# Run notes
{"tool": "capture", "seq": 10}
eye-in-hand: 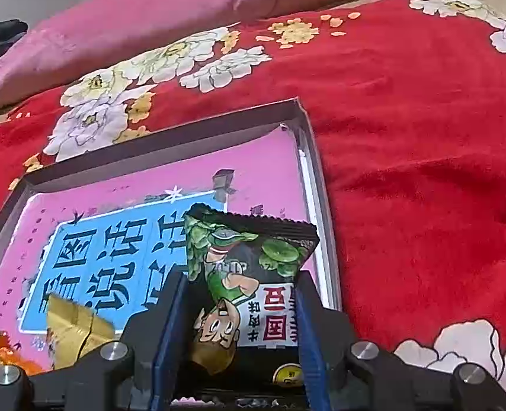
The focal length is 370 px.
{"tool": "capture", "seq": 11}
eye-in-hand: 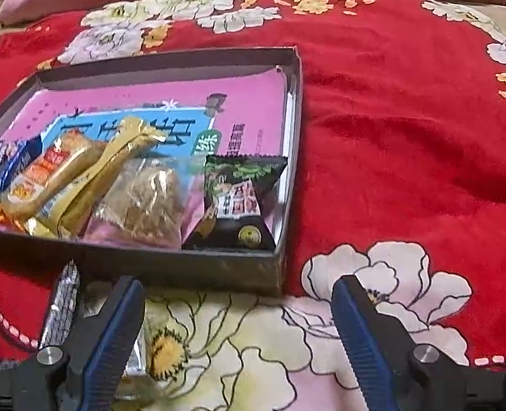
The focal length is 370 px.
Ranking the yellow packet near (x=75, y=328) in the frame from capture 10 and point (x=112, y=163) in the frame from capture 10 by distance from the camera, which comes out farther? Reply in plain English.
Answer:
The more distant is point (x=112, y=163) in the frame from capture 10.
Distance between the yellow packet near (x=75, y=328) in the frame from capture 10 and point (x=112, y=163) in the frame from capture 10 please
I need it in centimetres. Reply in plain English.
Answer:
Straight line: 22.7 centimetres.
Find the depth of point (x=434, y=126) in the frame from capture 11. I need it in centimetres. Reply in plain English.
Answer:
I'd say 24.1 centimetres.
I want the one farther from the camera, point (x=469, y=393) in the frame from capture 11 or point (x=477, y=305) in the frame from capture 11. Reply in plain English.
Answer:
Point (x=477, y=305) in the frame from capture 11 lies farther out.
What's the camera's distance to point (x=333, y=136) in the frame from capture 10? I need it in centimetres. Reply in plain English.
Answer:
Approximately 28.4 centimetres.
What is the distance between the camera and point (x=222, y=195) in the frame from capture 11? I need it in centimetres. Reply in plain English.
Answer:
About 19.7 centimetres.
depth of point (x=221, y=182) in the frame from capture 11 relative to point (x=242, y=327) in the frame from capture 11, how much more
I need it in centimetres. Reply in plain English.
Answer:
Point (x=221, y=182) in the frame from capture 11 sits 3.5 centimetres further back.
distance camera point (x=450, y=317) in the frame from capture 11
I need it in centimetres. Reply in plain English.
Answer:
It's roughly 14.9 centimetres from the lens.
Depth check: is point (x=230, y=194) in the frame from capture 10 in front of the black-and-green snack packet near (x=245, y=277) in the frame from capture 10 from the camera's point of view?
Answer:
no
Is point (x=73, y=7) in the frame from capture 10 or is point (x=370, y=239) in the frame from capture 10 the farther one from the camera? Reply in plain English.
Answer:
That's point (x=73, y=7) in the frame from capture 10.
